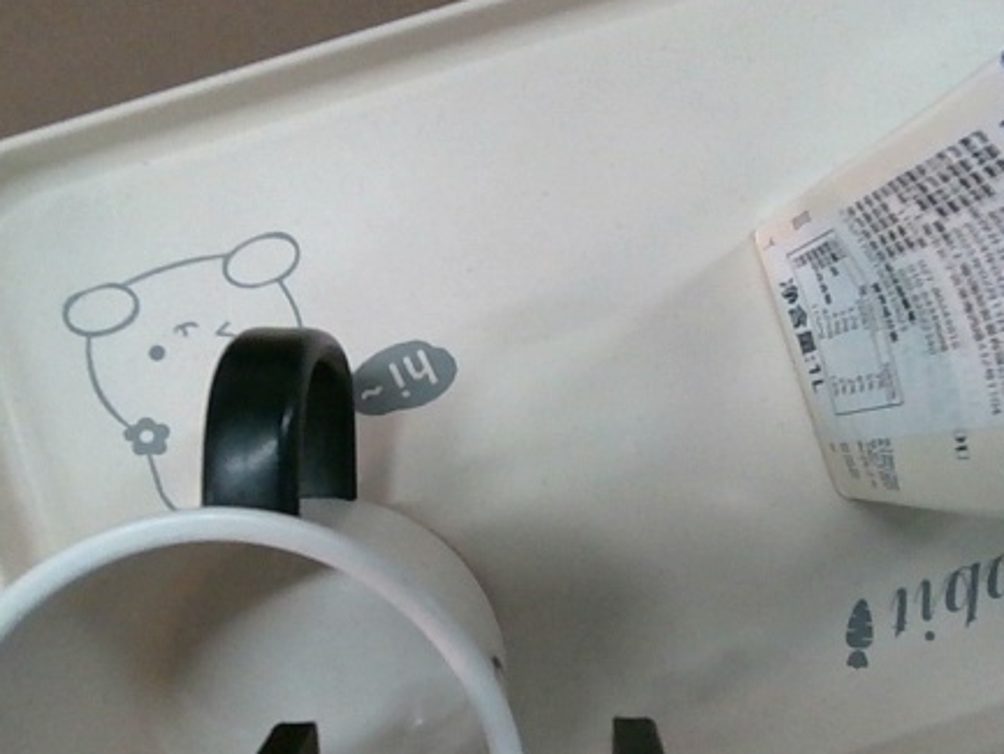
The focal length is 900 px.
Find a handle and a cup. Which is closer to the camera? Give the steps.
Handle: at (279, 411), depth ≈ 14.9 cm
Cup: at (105, 701), depth ≈ 18.1 cm
Depths: 14.9 < 18.1
Closer to the camera: handle
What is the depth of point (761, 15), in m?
0.224
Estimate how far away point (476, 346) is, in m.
0.222
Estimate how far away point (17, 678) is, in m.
0.145
